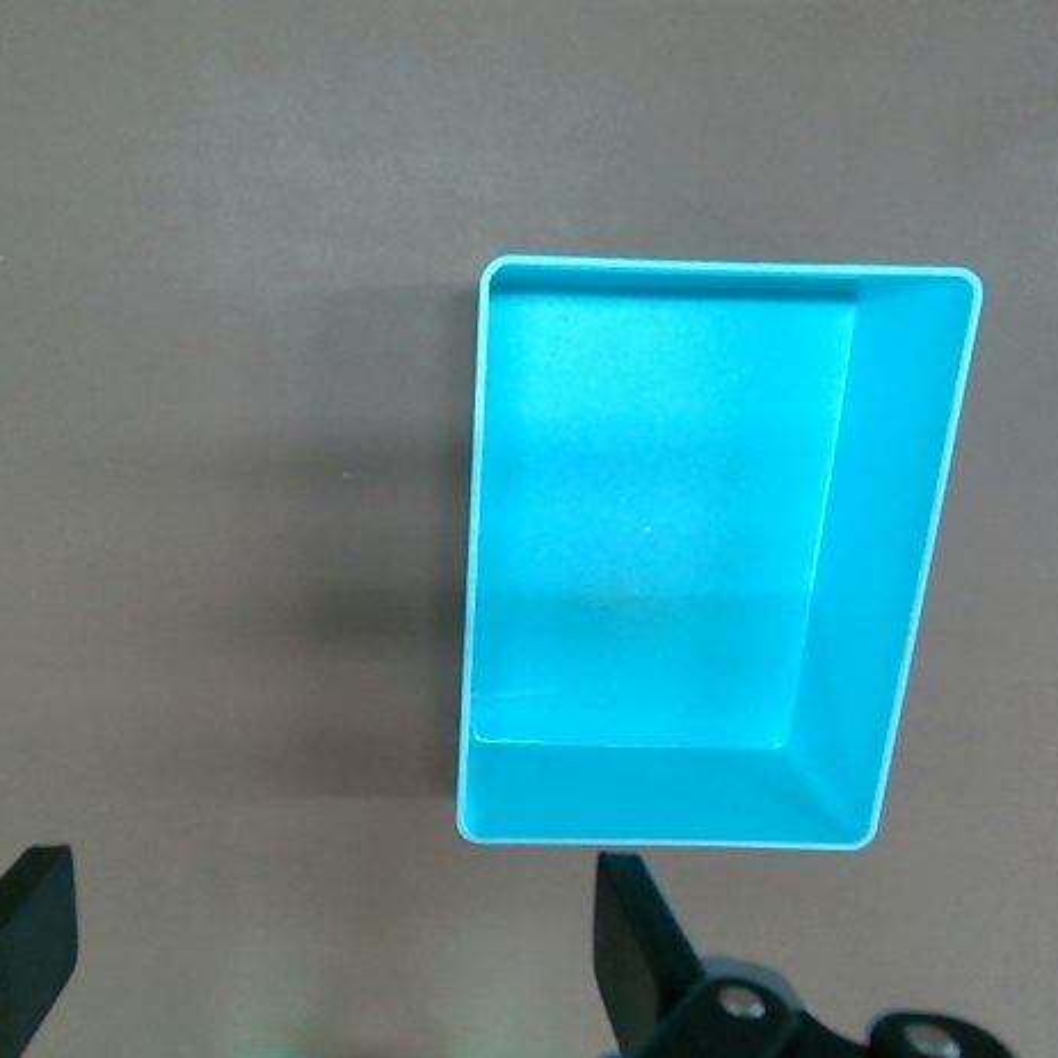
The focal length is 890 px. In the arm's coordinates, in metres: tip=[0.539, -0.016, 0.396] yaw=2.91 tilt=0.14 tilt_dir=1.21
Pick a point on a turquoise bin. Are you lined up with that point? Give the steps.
Turquoise bin: at (714, 439)
Where the gripper would land: (389, 488)
Error right in the picture ≈ 0.199 m
Error up in the picture ≈ 0.028 m
Picture right, in the arm's axes = (cos(yaw), sin(yaw)) = (cos(2.91), sin(2.91)) = (-0.973, 0.230)
Picture up, in the arm's axes = (-sin(yaw), cos(yaw)) = (-0.230, -0.973)
Move = error right * picture right + error up * picture up = 0.199 * (-0.973, 0.230) + 0.028 * (-0.230, -0.973) = (-0.200, 0.019) m
Target = tip + move = (0.539, -0.016) + (-0.200, 0.019) = (0.339, 0.003) m
Distance to move = sqrt((-0.200)^2 + 0.019^2) = 0.201 m
Lined up (within 0.02 m)? 0.201 >= 0.02, so no
